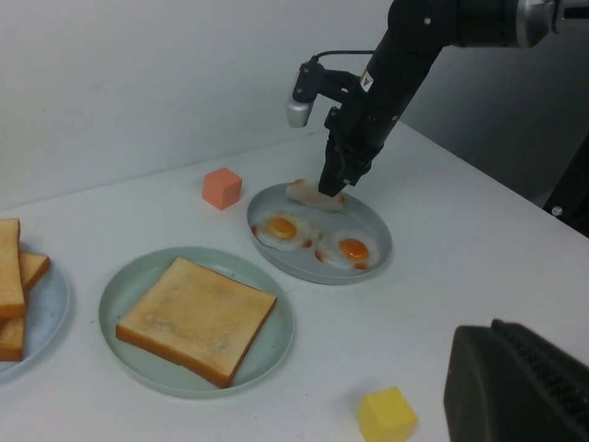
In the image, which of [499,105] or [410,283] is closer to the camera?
[410,283]

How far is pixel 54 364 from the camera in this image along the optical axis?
19.06 inches

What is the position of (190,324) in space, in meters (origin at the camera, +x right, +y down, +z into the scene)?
(-0.101, 0.101, 0.534)

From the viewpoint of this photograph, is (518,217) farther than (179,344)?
Yes

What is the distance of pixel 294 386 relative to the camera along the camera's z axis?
533 millimetres

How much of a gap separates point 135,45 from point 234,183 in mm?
201

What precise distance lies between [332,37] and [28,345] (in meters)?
0.579

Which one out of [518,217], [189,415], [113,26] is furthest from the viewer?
[518,217]

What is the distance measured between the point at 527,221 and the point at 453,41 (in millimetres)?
458

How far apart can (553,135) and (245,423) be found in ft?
4.779

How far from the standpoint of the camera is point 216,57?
699mm

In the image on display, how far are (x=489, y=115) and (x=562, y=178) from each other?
0.427 meters

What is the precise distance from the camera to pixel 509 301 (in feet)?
2.325

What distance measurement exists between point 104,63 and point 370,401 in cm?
44.4

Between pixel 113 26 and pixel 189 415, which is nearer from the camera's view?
pixel 189 415

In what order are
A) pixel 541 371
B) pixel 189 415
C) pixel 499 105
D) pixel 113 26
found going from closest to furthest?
pixel 541 371 < pixel 189 415 < pixel 113 26 < pixel 499 105

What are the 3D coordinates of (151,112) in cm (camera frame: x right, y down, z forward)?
(-17.7, -13.4, 68.1)

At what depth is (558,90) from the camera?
4.741 ft

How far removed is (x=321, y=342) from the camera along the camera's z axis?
1.936 feet

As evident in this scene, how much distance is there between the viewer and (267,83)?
78.3cm

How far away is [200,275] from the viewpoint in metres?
0.586

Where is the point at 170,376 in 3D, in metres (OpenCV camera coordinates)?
(-0.114, 0.142, 0.503)

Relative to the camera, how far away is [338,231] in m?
0.736
